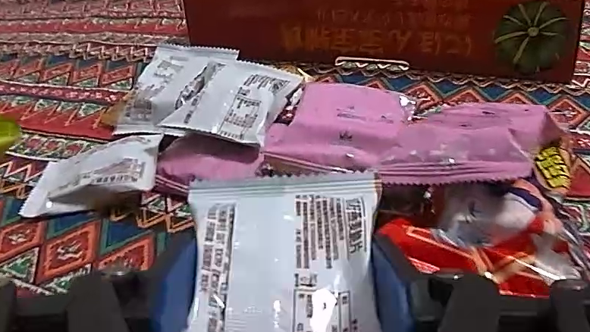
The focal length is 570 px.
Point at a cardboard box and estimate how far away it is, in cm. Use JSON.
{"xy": [456, 7], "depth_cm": 39.3}
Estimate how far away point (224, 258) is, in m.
0.14
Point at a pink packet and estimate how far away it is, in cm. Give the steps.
Position in the image: (196, 157)
Endpoints: (156, 173), (253, 147)
Apparent size = √((253 - 156)² + (173 - 147)²) = 100 px
Physical size ≈ 5.6 cm
Distance from the camera = focal length × physical size / apparent size = 570 × 5.6 / 100 = 31.9 cm
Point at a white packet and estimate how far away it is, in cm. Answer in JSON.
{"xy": [98, 177], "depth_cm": 29.1}
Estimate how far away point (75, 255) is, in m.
0.26
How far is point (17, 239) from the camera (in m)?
0.27
